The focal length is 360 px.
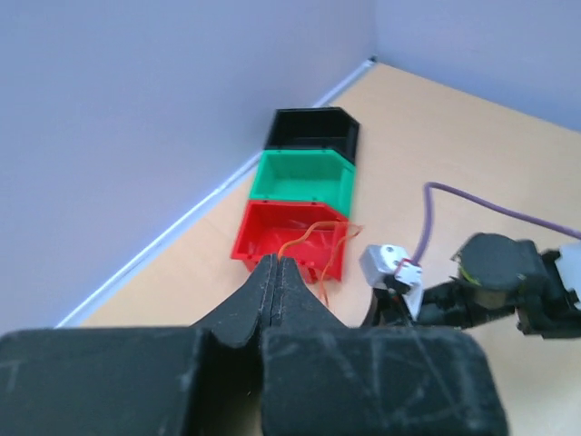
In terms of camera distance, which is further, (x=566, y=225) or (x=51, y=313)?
(x=51, y=313)

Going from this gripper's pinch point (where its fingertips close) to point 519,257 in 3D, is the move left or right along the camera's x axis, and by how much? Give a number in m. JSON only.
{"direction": "right", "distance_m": 0.215}

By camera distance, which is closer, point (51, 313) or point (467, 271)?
point (467, 271)

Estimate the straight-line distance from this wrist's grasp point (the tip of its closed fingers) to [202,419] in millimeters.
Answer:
109

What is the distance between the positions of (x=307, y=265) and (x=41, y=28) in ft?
1.515

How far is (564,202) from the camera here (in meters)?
0.603

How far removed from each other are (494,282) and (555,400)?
10.88 inches

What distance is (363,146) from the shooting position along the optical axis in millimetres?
762

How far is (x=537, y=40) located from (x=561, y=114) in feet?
0.508

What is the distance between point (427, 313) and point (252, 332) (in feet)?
1.150

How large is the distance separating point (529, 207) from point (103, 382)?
71.9cm

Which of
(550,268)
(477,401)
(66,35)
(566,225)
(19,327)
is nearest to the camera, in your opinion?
(477,401)

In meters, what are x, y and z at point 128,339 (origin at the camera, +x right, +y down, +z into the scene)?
(-0.016, 0.011, 0.034)

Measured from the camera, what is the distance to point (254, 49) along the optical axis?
65.7 centimetres

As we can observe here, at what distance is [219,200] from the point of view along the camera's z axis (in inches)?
29.94

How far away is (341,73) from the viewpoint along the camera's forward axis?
876 millimetres

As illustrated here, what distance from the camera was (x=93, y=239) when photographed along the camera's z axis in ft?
2.073

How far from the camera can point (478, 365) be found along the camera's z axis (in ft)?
0.107

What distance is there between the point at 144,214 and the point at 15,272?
0.221 meters

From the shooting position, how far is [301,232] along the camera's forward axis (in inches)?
26.55

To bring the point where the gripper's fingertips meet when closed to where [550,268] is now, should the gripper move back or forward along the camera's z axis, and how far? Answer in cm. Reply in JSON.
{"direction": "forward", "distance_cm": 20.6}

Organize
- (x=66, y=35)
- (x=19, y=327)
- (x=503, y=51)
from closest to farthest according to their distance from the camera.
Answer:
1. (x=66, y=35)
2. (x=19, y=327)
3. (x=503, y=51)

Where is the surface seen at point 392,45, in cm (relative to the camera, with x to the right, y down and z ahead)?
(24.7, -43.9, 87.5)

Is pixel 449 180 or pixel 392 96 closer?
pixel 449 180

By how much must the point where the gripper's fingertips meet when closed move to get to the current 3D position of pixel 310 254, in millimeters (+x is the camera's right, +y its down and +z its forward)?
(38, 41, 495)

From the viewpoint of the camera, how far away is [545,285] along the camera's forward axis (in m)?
0.349

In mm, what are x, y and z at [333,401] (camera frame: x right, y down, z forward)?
(3, 15, 30)
